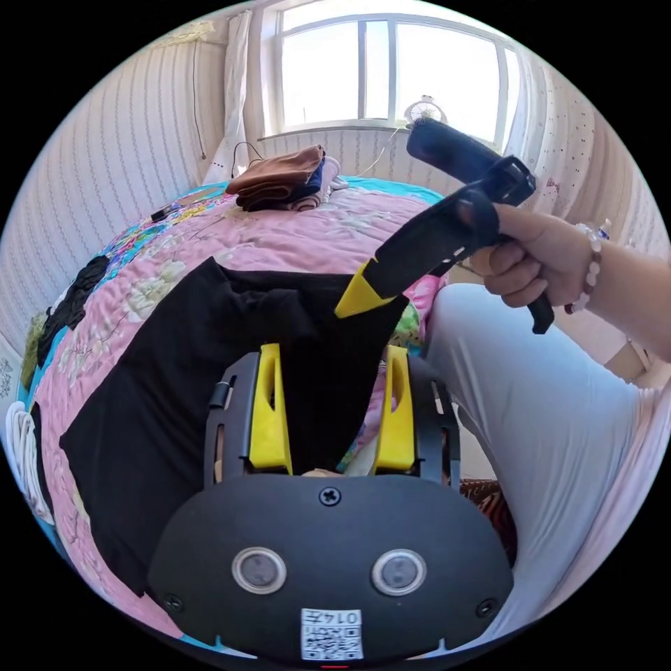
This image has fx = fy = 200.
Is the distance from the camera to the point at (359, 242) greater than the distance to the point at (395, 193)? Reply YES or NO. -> NO
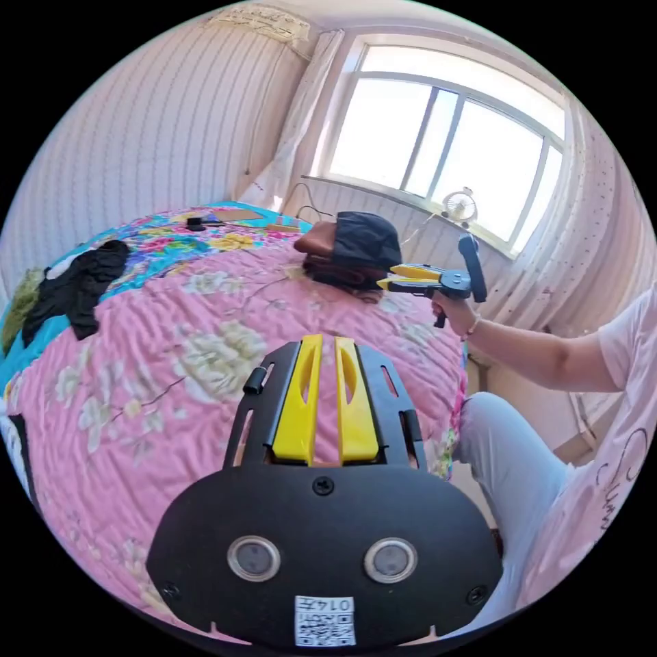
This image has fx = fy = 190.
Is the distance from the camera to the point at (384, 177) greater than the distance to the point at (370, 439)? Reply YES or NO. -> YES
